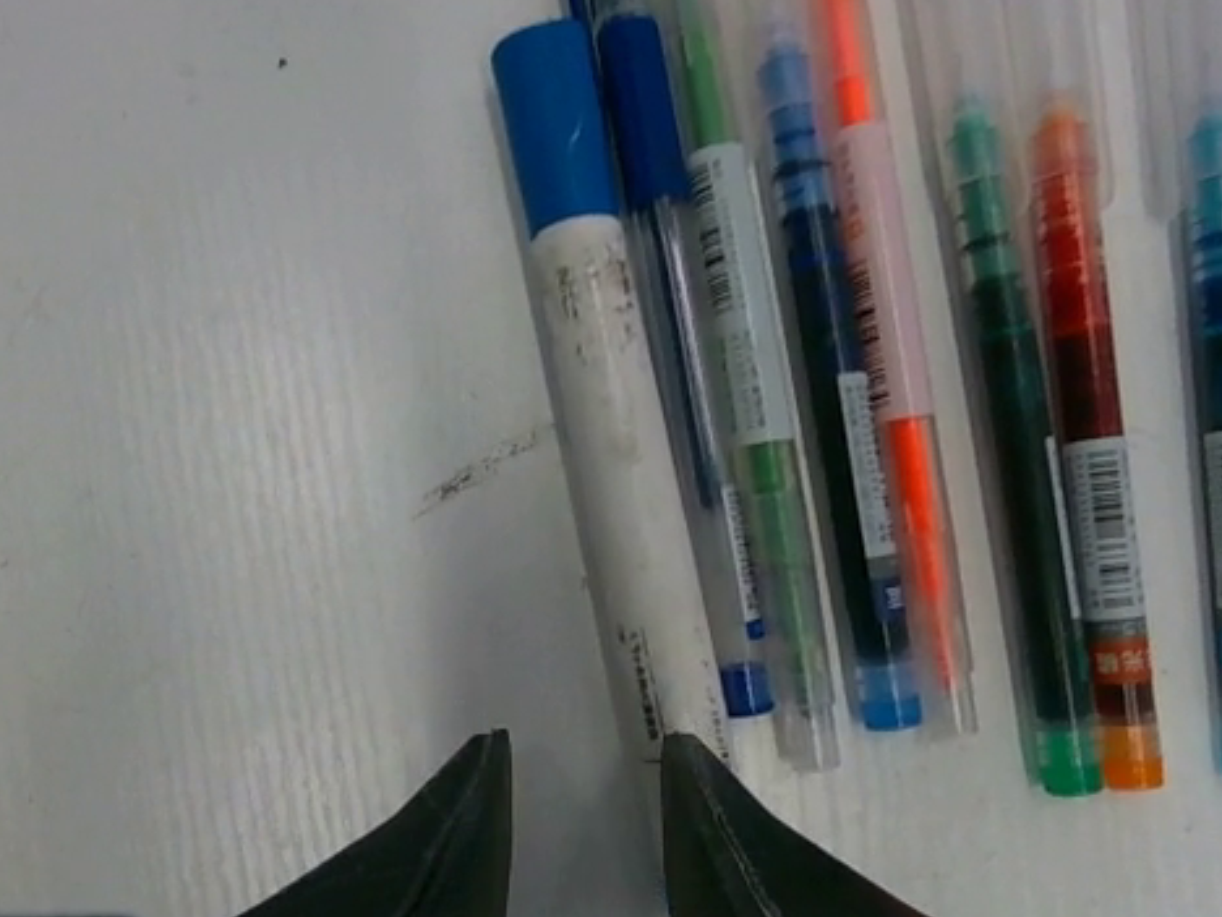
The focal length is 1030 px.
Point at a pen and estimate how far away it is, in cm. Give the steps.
Position in the image: (638, 555)
Edges: (559, 405), (653, 386)
Apparent size = √((653 - 559)² + (405 - 386)²) = 96 px
Physical size ≈ 1.5 cm
Distance = focal length × physical size / apparent size = 1030 × 1.5 / 96 = 16.1 cm
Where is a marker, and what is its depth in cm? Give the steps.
Position in the image: (870, 197)
Edges: (861, 342), (923, 332)
Apparent size = √((923 - 861)² + (342 - 332)²) = 63 px
Physical size ≈ 1.0 cm
Distance = focal length × physical size / apparent size = 1030 × 1.0 / 63 = 16.3 cm
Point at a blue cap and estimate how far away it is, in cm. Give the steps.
Position in the image: (547, 61)
Edges: (534, 27), (576, 216)
Apparent size = √((576 - 534)² + (216 - 27)²) = 194 px
Physical size ≈ 2.9 cm
Distance = focal length × physical size / apparent size = 1030 × 2.9 / 194 = 15.4 cm
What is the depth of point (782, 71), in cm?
16.7
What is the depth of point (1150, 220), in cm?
17.5
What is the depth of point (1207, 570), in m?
0.175
